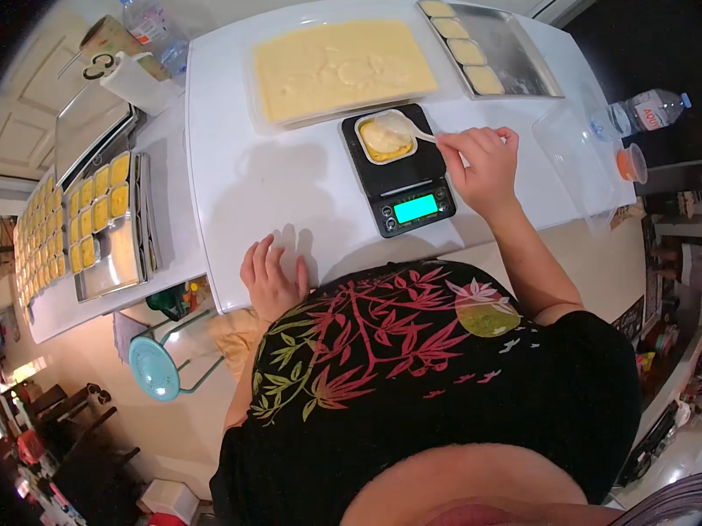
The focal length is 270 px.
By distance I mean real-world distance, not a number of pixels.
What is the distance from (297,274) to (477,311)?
0.26m

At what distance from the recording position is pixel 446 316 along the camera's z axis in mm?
214

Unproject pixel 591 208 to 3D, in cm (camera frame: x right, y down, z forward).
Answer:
(53.5, -13.0, 41.5)

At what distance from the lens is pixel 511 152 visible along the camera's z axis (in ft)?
0.83

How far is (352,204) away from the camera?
40.7 cm

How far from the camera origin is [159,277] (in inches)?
19.26

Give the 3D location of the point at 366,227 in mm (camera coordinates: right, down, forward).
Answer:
(24, -54, 409)

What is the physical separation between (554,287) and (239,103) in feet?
1.85

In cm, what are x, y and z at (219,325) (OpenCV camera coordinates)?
(-64.1, 29.4, 117.5)

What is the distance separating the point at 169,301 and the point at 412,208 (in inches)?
39.31

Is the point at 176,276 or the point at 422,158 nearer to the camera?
the point at 422,158

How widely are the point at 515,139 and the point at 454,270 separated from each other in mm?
182

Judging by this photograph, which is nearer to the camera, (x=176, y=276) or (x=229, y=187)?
(x=229, y=187)

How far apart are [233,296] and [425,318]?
1.057 ft

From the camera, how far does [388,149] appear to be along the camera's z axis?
0.34 m

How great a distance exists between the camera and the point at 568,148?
0.41m

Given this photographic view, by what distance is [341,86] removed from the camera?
0.33 m

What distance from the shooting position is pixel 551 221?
1.465 feet

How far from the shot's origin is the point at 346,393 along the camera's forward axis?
0.19 meters

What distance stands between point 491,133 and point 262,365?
347 millimetres
